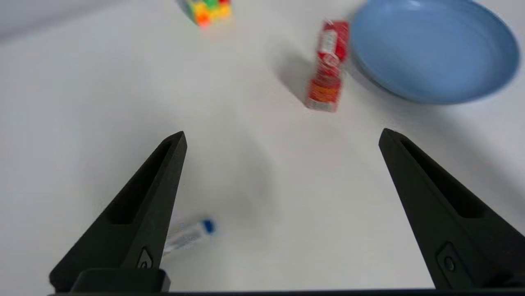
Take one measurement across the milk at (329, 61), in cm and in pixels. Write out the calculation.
Physical size ~ 9.6 cm
Edge pixels: (320, 110), (337, 20)
Size in pixels = sqrt((337 - 320)**2 + (110 - 20)**2) = 92 px
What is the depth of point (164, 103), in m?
0.333
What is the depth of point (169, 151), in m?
0.107
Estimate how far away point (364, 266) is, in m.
0.239
